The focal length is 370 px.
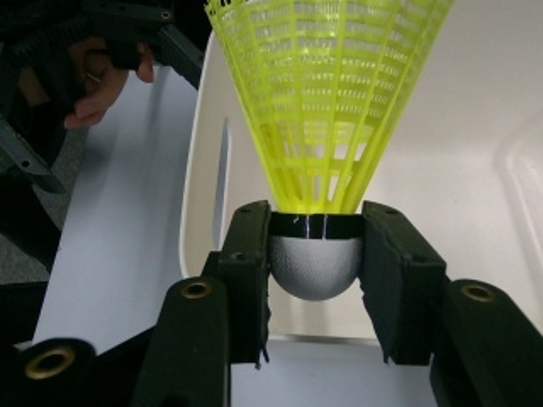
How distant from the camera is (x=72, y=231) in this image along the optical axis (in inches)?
12.32

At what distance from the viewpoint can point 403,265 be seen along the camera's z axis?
70mm

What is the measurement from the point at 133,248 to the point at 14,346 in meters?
0.27

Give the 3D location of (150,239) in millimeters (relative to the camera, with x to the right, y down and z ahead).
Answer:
(-99, 30, 304)

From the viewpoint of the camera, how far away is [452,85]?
10.38 inches

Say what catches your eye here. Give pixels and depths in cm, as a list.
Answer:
- yellow shuttlecock (324, 109): 7.8 cm

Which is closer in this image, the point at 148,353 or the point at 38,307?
the point at 148,353

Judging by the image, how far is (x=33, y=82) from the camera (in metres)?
0.23

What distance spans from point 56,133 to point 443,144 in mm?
311

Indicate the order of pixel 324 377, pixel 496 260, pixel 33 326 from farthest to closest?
pixel 33 326 > pixel 496 260 > pixel 324 377

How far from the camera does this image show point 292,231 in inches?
3.41

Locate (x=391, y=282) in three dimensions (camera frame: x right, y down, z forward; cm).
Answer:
(2.5, 1.6, 7.5)

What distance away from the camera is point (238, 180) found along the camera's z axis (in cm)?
23.0

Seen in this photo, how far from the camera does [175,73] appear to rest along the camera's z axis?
38.3 cm

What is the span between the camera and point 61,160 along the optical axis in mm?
1157

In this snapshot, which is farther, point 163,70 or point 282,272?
point 163,70

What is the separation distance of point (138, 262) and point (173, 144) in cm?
11.3

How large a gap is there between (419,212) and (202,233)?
202 mm
